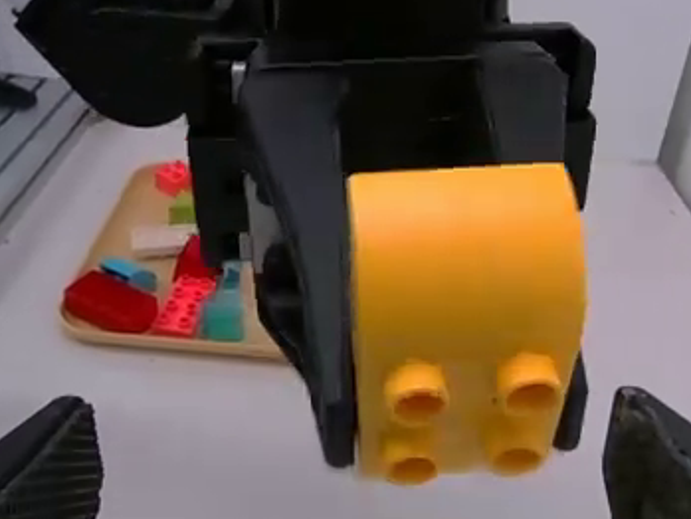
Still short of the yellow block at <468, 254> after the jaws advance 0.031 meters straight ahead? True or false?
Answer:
False
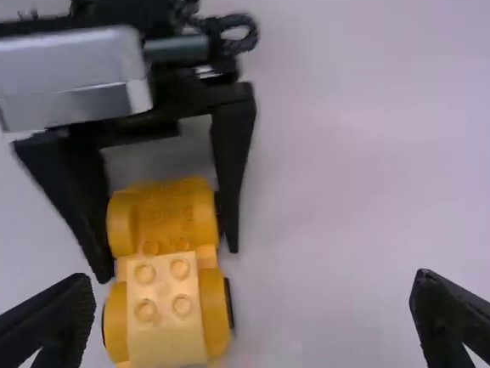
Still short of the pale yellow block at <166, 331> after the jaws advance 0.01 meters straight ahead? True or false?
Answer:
True
